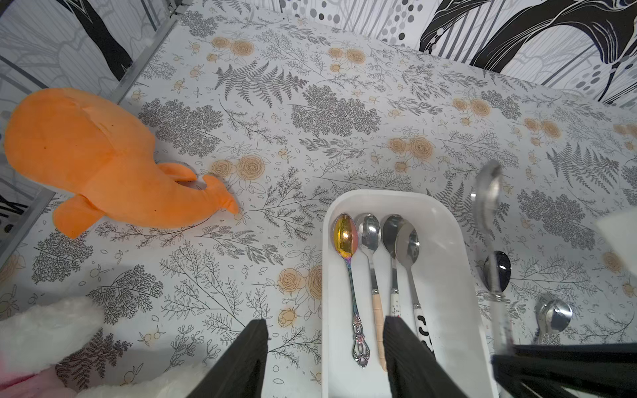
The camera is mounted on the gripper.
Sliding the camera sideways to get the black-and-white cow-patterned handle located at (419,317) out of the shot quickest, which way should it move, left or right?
Left
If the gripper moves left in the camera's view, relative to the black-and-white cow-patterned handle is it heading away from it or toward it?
Away from it
